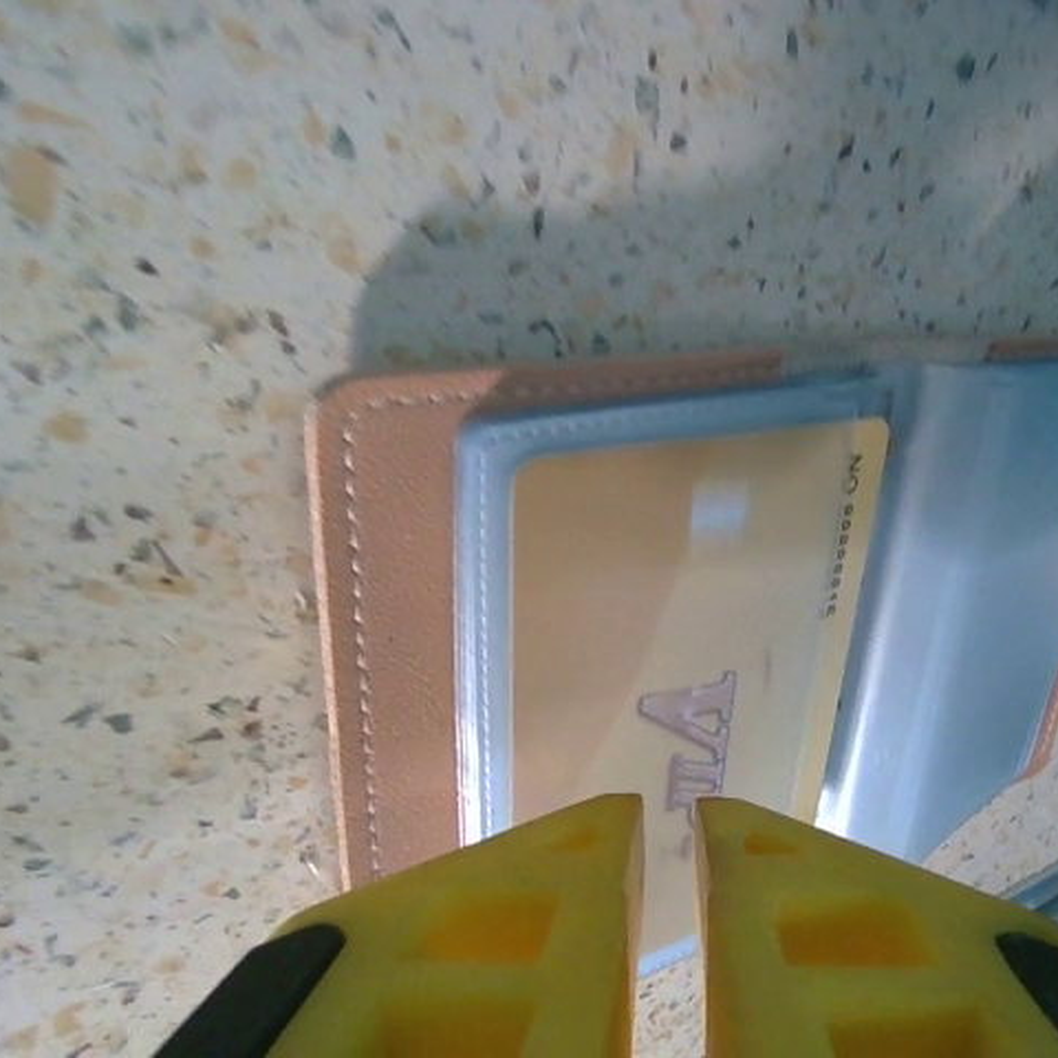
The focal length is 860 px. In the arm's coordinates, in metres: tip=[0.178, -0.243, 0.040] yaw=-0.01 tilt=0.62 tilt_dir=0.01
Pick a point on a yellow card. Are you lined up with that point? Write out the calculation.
Yellow card: pixel (688, 571)
Going straight down, the gripper lands at: (574, 738)
Error right in the image ≈ 0.017 m
Error up in the image ≈ 0.019 m
Image right, in the arm's axes = (cos(yaw), sin(yaw)) = (cos(-0.01), sin(-0.01)) = (1.000, -0.010)
Image up, in the arm's axes = (-sin(yaw), cos(yaw)) = (0.010, 1.000)
Move = error right * image right + error up * image up = 0.017 * (1.000, -0.010) + 0.019 * (0.010, 1.000) = (0.017, 0.019) m
Goal = tip + move = (0.178, -0.243) + (0.017, 0.019) = (0.195, -0.224) m
Distance to move = sqrt(0.017^2 + 0.019^2) = 0.025 m
Lined up (within 0.02 m)? 0.025 >= 0.02, so no
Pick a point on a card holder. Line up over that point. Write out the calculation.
Card holder: pixel (1021, 439)
Going straight down, the gripper lands at: (574, 738)
Error right in the image ≈ 0.082 m
Error up in the image ≈ 0.024 m
Image right, in the arm's axes = (cos(yaw), sin(yaw)) = (cos(-0.01), sin(-0.01)) = (1.000, -0.010)
Image up, in the arm's axes = (-sin(yaw), cos(yaw)) = (0.010, 1.000)
Move = error right * image right + error up * image up = 0.082 * (1.000, -0.010) + 0.024 * (0.010, 1.000) = (0.082, 0.023) m
Goal = tip + move = (0.178, -0.243) + (0.082, 0.023) = (0.260, -0.220) m
Distance to move = sqrt(0.082^2 + 0.023^2) = 0.085 m
Lined up before moving (within 0.02 m)? 0.085 >= 0.02, so no
